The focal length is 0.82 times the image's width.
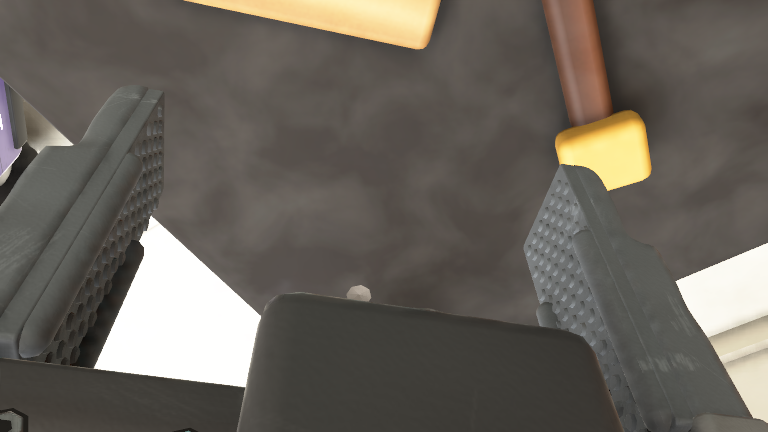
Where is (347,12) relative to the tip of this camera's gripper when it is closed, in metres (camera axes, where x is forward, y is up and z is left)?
(0.103, 0.074, 0.009)

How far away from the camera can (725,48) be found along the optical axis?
287 mm

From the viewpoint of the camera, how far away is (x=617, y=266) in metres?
0.126

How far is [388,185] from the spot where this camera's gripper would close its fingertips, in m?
0.172

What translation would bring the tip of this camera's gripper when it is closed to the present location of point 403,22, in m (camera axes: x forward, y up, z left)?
(0.106, 0.071, -0.014)

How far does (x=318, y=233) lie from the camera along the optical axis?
0.349m

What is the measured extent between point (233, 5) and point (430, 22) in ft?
0.268

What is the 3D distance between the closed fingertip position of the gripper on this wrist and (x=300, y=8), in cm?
13.0

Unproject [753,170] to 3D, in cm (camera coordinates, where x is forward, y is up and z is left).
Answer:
(32.7, 2.4, -19.1)

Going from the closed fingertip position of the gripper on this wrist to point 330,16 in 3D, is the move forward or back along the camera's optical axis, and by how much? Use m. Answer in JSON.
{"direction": "forward", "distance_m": 0.104}

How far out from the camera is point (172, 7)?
0.897 feet

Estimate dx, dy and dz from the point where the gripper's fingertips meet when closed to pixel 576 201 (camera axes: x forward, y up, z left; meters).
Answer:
(-0.014, -0.007, -0.050)

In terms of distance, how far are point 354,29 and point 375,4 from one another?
0.014 meters

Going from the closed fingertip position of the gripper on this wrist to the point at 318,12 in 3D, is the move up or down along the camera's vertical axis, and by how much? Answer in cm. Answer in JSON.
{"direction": "up", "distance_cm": 7.4}

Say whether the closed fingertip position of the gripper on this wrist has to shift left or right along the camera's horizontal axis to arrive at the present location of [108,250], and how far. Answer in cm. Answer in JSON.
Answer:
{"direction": "left", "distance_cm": 4.5}

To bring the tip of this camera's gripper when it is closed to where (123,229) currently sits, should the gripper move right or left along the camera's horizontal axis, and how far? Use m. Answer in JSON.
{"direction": "left", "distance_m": 0.045}

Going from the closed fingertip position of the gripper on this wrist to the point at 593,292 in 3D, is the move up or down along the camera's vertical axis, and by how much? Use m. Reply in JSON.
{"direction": "down", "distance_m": 0.025}

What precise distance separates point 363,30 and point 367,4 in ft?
0.036

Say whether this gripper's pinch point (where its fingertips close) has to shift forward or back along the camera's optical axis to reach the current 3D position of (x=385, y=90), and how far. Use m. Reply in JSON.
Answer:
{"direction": "forward", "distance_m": 0.140}

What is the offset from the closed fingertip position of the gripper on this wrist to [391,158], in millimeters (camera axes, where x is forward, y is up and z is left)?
(162, 19, -10)
